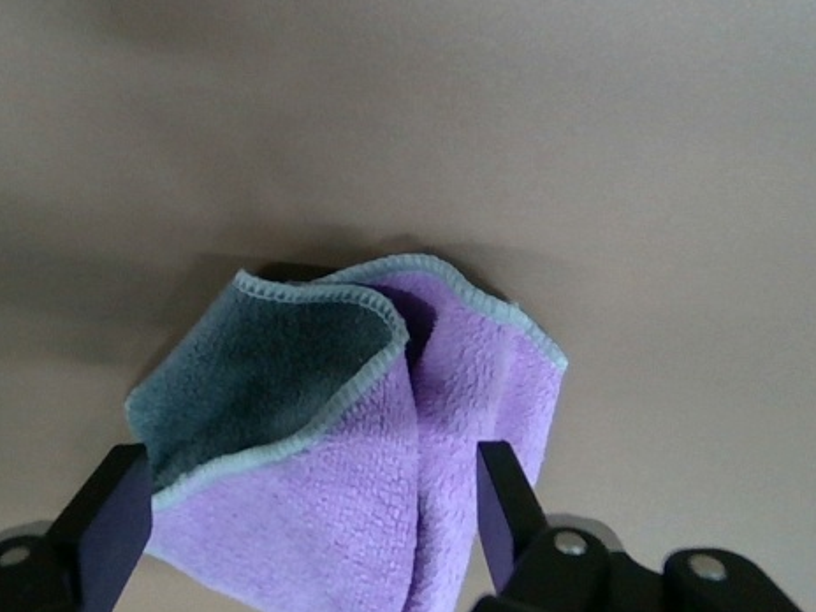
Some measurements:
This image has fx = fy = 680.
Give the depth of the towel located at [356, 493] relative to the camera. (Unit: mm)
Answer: Roughly 184 millimetres.
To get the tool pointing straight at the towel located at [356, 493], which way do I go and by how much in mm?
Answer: 10 millimetres right and 18 millimetres down, then it's aligned.
